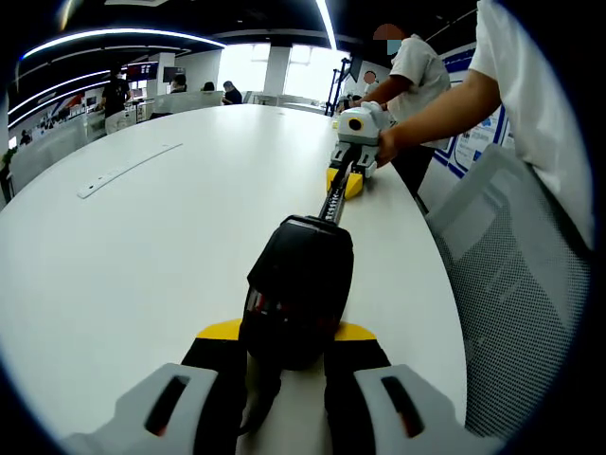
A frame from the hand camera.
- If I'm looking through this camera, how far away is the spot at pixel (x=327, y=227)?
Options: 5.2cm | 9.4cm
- 9.4cm
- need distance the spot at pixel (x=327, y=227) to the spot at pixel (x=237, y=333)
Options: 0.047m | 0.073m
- 0.073m
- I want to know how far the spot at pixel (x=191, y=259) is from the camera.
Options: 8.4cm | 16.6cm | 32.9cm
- 16.6cm
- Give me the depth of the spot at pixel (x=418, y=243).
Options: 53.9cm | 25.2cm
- 25.2cm
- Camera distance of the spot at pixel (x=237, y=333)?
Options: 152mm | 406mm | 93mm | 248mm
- 93mm
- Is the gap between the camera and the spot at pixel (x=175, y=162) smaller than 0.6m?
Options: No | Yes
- Yes
